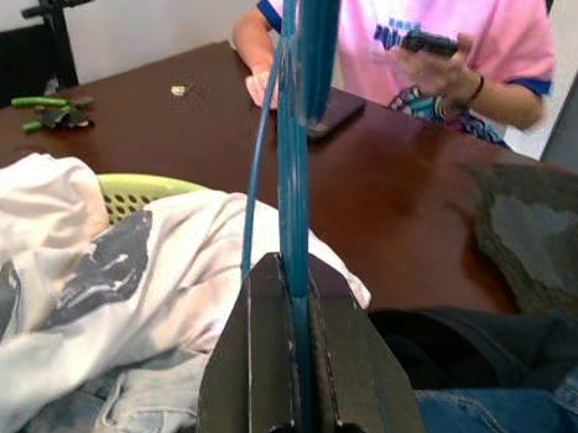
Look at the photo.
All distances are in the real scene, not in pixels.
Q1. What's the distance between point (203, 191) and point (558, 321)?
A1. roughly 306 mm

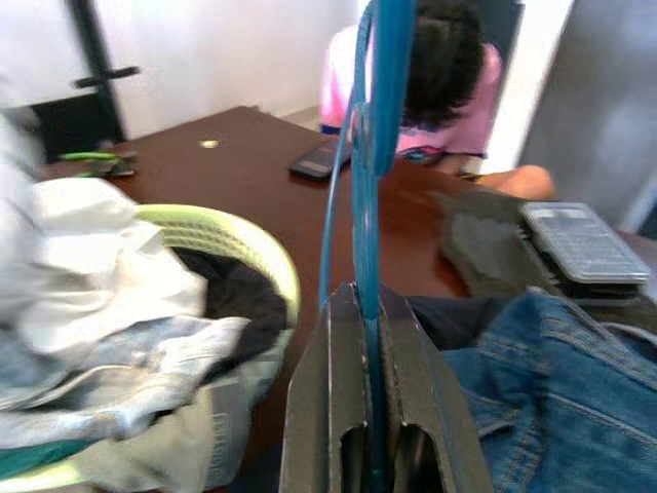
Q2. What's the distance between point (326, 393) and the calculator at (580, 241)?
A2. roughly 535 mm

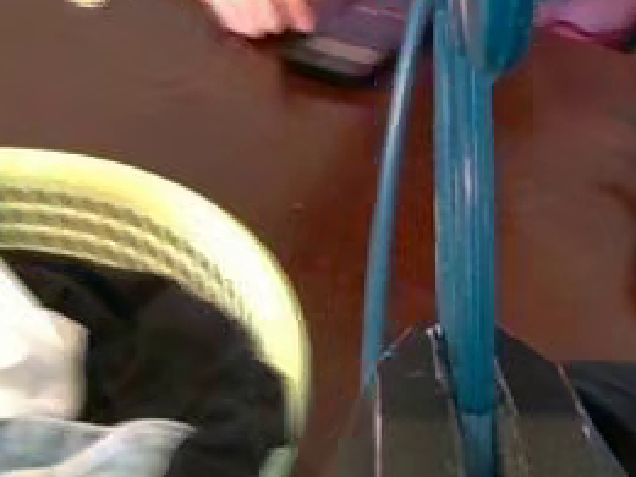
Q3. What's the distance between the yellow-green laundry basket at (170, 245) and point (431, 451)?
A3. roughly 382 mm

